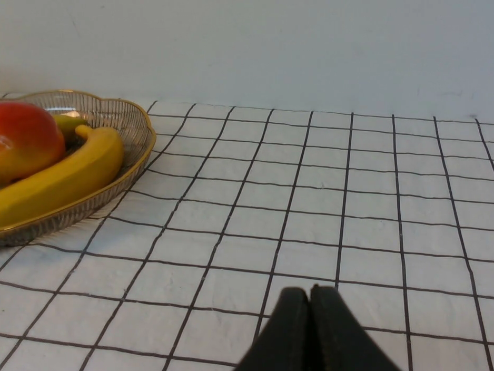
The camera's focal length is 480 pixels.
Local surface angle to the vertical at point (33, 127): 45 degrees
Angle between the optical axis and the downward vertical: 56 degrees
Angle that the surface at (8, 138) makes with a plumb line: 47 degrees
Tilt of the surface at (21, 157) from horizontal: 65 degrees
